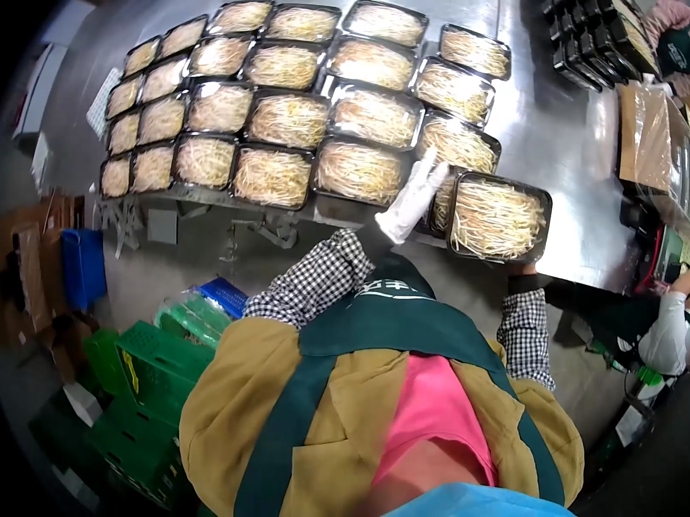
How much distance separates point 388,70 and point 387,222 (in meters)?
0.353

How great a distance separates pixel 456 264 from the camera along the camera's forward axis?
1334 millimetres

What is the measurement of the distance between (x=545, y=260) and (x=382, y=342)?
649 millimetres

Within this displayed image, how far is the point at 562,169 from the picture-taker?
1.636 ft

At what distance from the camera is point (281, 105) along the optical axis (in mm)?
477

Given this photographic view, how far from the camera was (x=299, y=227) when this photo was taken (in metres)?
1.408

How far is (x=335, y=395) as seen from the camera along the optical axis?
16.5 cm

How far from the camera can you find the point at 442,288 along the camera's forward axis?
1.331 metres

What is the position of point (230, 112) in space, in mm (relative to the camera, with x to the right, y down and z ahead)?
(-264, -318, 488)

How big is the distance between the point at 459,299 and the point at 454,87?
117.9 cm

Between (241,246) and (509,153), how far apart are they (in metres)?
1.374

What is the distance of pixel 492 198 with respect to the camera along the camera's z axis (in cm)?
33.0

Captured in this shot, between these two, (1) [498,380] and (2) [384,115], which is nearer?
(1) [498,380]

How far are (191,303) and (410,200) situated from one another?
1.141 meters

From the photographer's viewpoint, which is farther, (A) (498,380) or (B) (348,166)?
(B) (348,166)

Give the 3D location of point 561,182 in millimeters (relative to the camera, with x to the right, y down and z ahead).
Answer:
(562, -210, 510)

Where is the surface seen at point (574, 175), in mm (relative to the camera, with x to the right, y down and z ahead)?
(611, -236, 499)

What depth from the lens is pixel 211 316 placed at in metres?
1.090

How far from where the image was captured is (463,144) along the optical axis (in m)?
0.469

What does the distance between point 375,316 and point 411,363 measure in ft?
0.230
